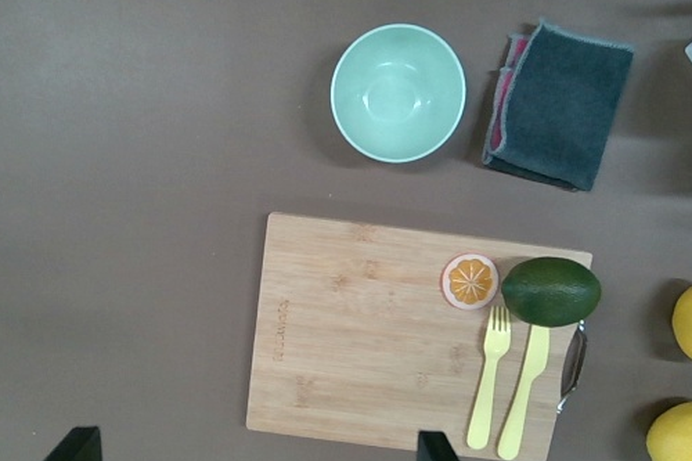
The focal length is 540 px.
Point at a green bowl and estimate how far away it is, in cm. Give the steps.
Position in the image: (399, 79)
Edges: (398, 24), (398, 162)
Apparent size = 162 - 24 = 138 px
Real size: about 12.2 cm
Depth = focal length * real size / apparent size = 540 * 12.2 / 138 = 47.7 cm
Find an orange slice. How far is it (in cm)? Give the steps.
Position in the image: (469, 277)
Edges: (440, 281), (498, 281)
Apparent size = 498 - 440 = 58 px
Real size: about 5.8 cm
Depth = focal length * real size / apparent size = 540 * 5.8 / 58 = 54.0 cm
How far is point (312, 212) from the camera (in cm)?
55.1
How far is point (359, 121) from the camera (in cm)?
51.5
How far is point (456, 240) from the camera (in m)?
0.536
